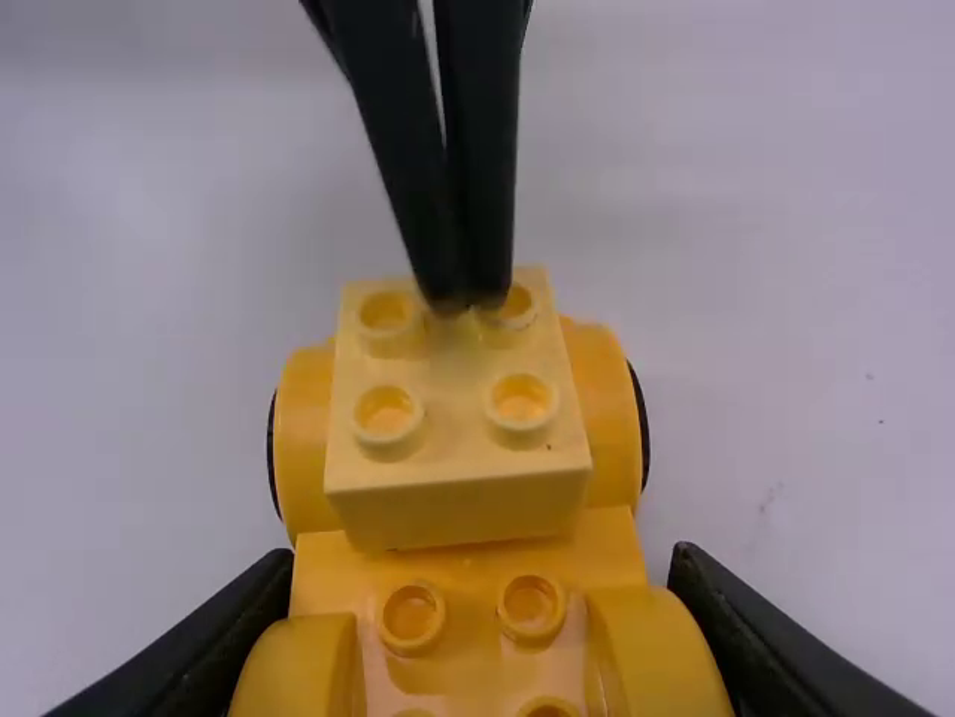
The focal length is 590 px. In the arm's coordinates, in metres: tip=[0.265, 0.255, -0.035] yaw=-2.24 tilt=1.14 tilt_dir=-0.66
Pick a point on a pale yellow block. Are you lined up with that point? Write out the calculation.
Pale yellow block: at (457, 441)
Spot straight below the gripper: (483, 580)
Gap right in the picture ≈ -0.002 m
Gap up in the picture ≈ 0.005 m
Picture right, in the arm's axes = (cos(yaw), sin(yaw)) = (cos(-2.24), sin(-2.24)) = (-0.620, -0.784)
Picture up, in the arm's axes = (-sin(yaw), cos(yaw)) = (0.784, -0.620)
Move = gap right × picture right + gap up × picture up = -0.002 × (-0.620, -0.784) + 0.005 × (0.784, -0.620) = (0.005, -0.002) m
Goal = tip + move = (0.265, 0.255) + (0.005, -0.002) = (0.270, 0.253) m
Distance to move = √(0.005² + (-0.002)²) = 0.005 m
Lined up (within 0.02 m)? 0.005 < 0.02, so yes
